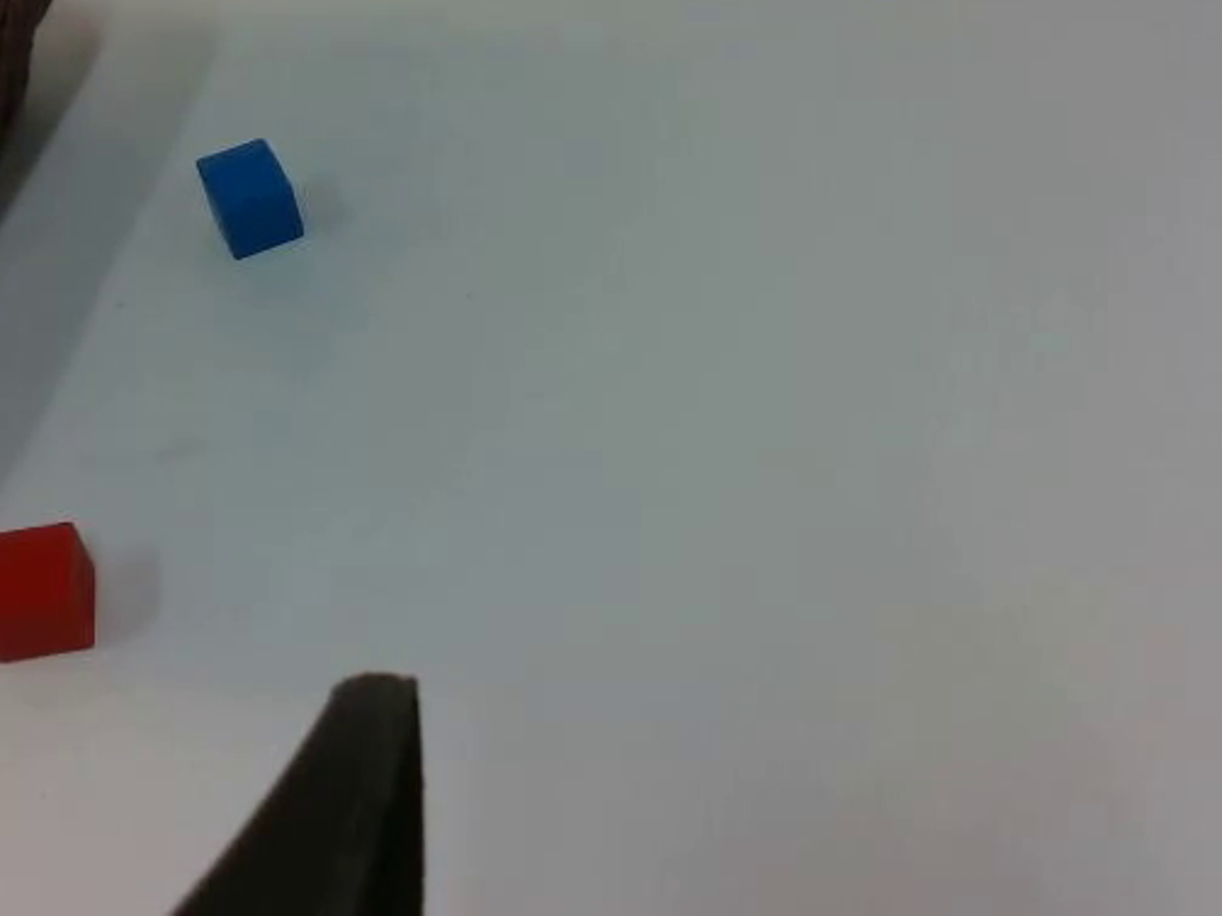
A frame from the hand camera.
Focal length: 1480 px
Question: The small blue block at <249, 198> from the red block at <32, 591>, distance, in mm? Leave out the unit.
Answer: 173

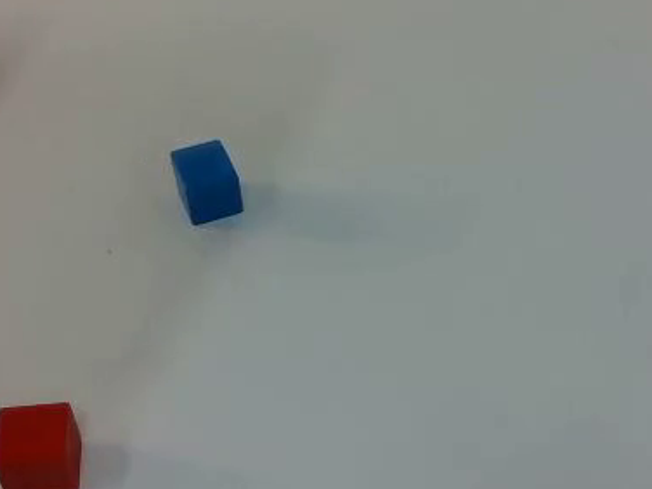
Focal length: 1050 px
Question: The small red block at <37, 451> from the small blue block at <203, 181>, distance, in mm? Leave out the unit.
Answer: 172

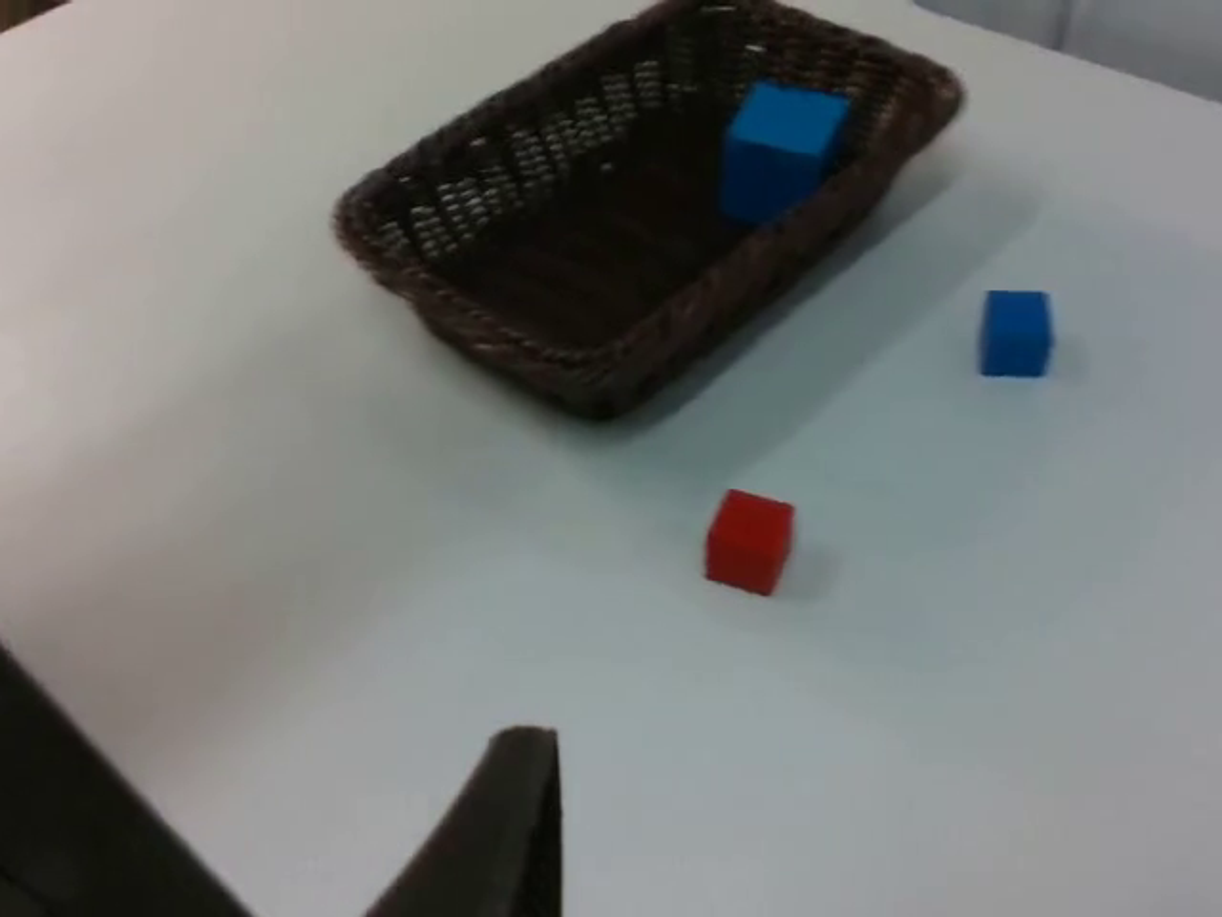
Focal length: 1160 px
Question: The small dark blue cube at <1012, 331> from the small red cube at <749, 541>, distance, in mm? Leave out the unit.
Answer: 174

